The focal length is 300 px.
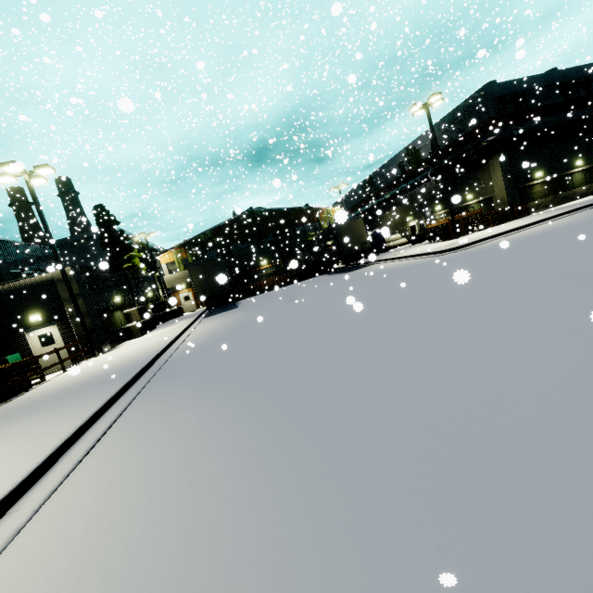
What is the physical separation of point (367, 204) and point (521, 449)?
48451mm

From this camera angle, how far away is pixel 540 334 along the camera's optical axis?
424 centimetres

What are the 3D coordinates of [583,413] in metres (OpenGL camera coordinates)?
(2.50, -1.02, -2.59)

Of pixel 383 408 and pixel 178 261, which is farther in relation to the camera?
pixel 178 261

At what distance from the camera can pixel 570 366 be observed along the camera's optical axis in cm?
329

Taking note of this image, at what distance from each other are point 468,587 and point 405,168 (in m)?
39.8

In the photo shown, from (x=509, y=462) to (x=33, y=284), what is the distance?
20.3 meters

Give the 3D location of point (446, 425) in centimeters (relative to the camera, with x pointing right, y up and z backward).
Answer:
(149, -129, -295)

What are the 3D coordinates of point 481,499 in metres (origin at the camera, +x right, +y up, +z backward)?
(1.31, -1.44, -2.10)

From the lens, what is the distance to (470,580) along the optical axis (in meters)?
1.66

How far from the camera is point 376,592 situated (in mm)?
1728

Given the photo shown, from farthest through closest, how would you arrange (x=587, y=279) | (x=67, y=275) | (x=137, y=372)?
1. (x=67, y=275)
2. (x=137, y=372)
3. (x=587, y=279)

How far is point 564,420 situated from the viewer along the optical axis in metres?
2.58

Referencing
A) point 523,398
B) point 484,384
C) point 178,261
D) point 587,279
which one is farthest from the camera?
point 178,261

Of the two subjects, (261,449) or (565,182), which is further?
(565,182)

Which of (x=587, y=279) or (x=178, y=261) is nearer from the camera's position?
(x=587, y=279)

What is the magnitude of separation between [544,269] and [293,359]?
692cm

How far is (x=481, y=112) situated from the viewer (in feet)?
80.2

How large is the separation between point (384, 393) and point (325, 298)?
32.9 feet

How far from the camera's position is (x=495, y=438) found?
2.61m

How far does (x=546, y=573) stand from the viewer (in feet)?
5.21

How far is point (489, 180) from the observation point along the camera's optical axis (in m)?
25.8

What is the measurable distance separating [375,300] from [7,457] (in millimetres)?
9408
